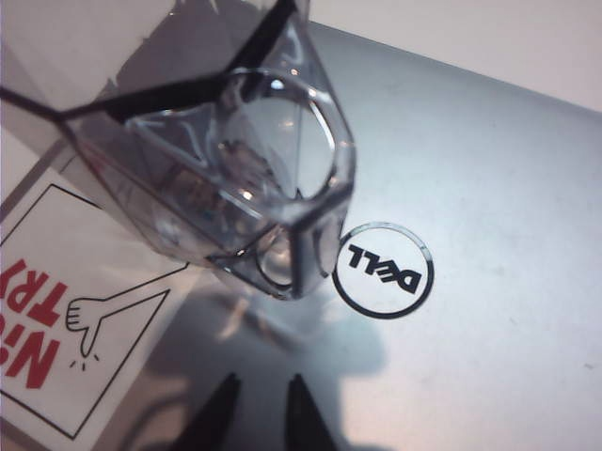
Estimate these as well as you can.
I need to know whether the logo at pixel (383, 270) is less than 13cm from the hand's fingertips.
yep
